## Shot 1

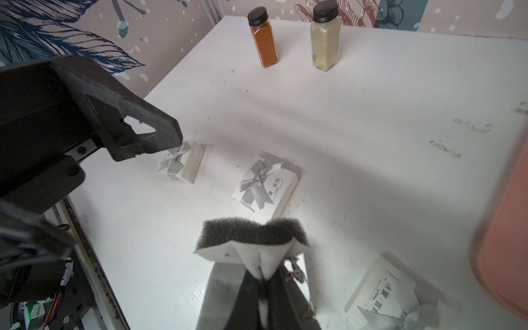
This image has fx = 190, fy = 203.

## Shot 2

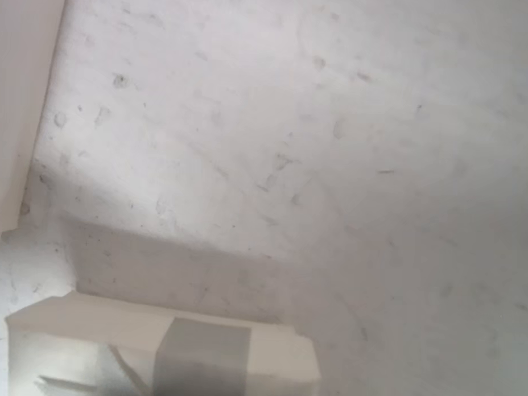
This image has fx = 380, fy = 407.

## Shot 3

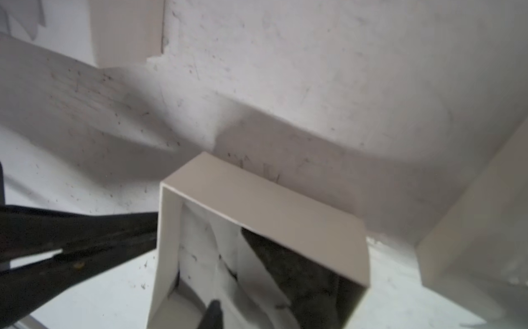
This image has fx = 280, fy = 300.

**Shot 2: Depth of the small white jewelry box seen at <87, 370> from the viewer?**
8 cm

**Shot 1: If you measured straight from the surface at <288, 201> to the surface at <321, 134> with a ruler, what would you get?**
13 cm

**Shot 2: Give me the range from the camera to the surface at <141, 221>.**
11 cm

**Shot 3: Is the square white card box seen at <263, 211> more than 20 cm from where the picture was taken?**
no

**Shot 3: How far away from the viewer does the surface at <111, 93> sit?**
13 cm

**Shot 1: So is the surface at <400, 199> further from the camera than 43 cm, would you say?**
no

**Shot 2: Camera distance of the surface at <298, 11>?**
11 cm

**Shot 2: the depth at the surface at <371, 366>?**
12 cm

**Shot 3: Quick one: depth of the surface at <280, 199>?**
11 cm

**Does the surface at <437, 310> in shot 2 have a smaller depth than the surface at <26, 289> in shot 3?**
no

